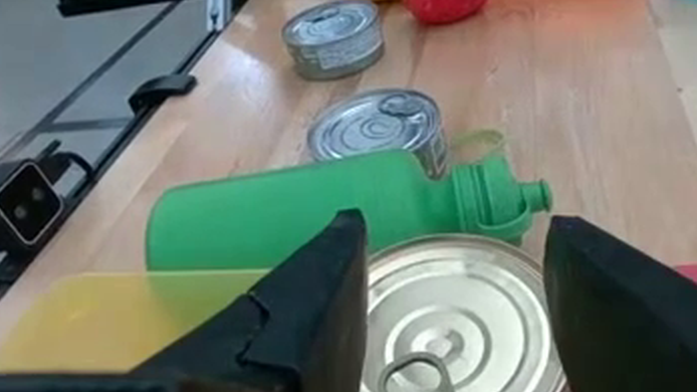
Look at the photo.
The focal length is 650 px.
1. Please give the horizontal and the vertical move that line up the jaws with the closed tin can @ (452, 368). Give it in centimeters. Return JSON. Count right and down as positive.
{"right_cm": 0.8, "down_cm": 8.1}
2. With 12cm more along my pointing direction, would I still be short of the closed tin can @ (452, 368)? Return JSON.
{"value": false}
